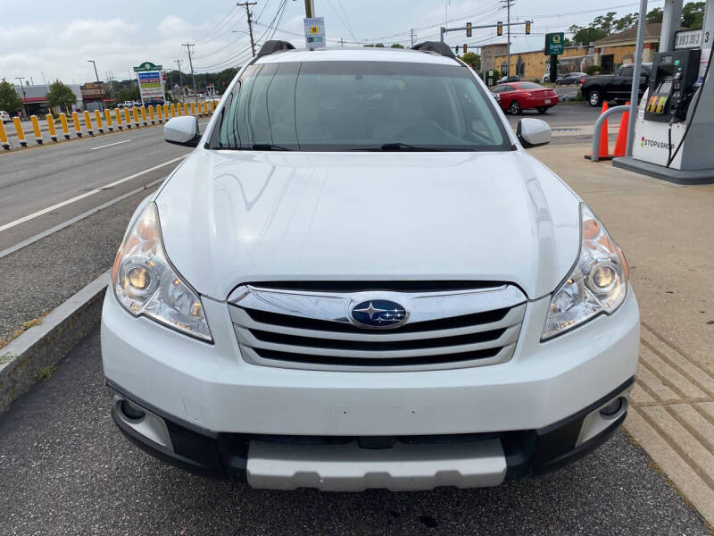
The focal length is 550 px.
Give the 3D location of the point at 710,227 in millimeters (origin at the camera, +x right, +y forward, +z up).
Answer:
(3529, 5516, 405)

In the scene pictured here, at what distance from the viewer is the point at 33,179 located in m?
11.0

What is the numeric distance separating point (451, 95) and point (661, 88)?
6.29m

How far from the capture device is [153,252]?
193 cm

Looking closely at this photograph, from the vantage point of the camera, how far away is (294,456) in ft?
5.51

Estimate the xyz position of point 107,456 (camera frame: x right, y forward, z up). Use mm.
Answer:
(-1079, 2393, -817)

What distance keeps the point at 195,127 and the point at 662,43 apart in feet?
26.1

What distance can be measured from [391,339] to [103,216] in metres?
6.16

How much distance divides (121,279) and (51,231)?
188 inches

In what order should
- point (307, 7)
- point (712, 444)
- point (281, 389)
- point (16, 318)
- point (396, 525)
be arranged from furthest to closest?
point (307, 7) → point (16, 318) → point (712, 444) → point (396, 525) → point (281, 389)

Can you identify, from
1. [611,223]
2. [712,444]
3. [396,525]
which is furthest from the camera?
[611,223]

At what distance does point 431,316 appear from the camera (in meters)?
1.66

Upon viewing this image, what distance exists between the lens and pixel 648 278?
4242 millimetres

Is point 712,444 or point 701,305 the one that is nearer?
point 712,444

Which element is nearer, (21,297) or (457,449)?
(457,449)

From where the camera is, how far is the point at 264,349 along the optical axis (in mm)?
1699

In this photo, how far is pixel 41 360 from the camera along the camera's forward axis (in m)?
3.12

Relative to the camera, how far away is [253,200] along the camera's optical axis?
2.10 meters

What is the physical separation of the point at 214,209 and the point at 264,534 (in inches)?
46.6

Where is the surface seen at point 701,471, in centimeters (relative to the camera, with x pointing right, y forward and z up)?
(139, 224, -82)

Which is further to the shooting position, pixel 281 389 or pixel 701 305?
pixel 701 305

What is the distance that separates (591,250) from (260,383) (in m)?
1.22

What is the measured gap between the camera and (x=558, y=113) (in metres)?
25.1
